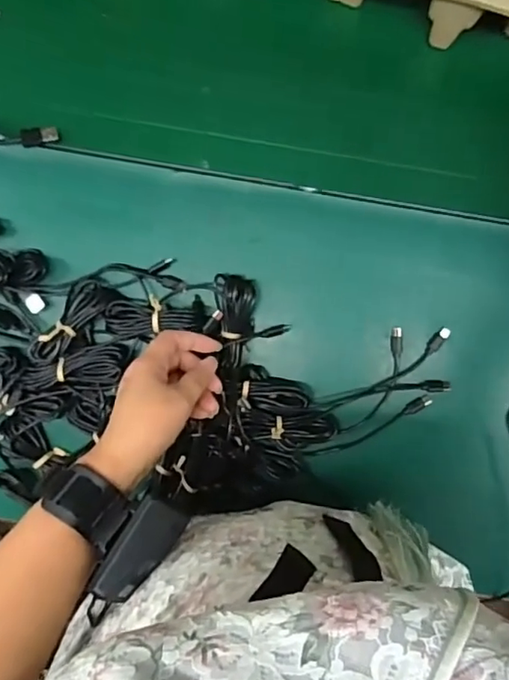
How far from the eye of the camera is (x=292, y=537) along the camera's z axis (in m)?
0.390

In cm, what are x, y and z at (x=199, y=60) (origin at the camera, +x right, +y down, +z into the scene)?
(-5.0, -27.1, 57.1)

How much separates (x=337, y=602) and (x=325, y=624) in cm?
1.2

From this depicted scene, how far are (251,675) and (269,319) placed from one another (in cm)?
34.6

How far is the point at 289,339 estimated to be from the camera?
53.1 cm

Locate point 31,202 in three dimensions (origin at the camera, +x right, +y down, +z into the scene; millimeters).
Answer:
(-200, -125, 554)

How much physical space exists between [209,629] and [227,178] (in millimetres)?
390

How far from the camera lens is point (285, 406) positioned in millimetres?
501

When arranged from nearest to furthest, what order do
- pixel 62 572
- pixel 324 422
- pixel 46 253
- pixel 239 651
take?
pixel 239 651, pixel 62 572, pixel 324 422, pixel 46 253

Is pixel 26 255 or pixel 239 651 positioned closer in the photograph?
pixel 239 651

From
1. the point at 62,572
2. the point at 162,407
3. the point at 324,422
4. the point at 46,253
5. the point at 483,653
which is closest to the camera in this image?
the point at 483,653

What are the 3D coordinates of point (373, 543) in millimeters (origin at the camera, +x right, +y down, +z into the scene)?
(91, 153, 412)

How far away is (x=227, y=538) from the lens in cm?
39.7

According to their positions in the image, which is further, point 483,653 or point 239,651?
point 239,651

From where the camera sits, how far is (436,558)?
478mm

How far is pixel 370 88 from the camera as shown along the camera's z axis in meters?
0.575

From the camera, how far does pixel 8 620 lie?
343mm

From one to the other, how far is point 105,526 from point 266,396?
0.585ft

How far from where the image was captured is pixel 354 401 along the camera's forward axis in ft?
1.700

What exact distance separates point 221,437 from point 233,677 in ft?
0.901

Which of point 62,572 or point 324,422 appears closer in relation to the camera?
point 62,572

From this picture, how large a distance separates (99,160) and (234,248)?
0.492 feet

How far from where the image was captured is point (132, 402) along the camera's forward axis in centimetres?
42.7
